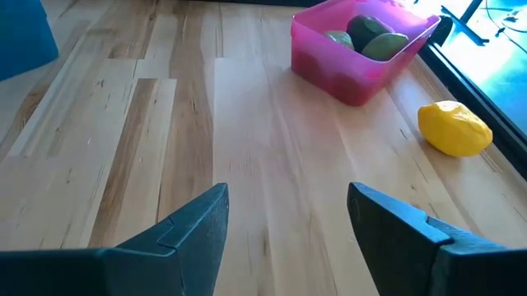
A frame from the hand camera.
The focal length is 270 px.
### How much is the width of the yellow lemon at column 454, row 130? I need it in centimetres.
6.6 centimetres

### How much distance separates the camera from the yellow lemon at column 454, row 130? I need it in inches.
10.3 inches

